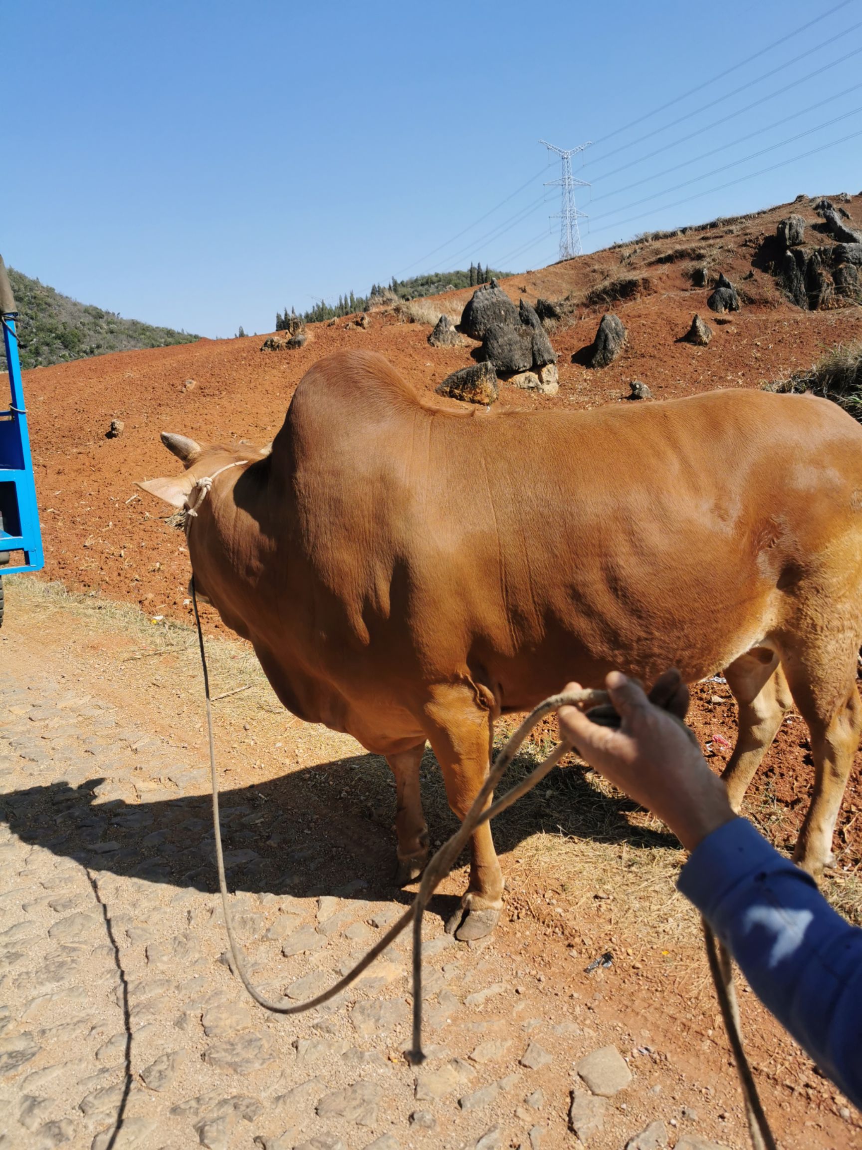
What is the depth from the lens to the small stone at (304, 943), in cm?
383.4
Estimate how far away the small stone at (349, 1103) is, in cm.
285.9
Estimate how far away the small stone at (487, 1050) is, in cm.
308.6
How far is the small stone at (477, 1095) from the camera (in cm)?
285.9
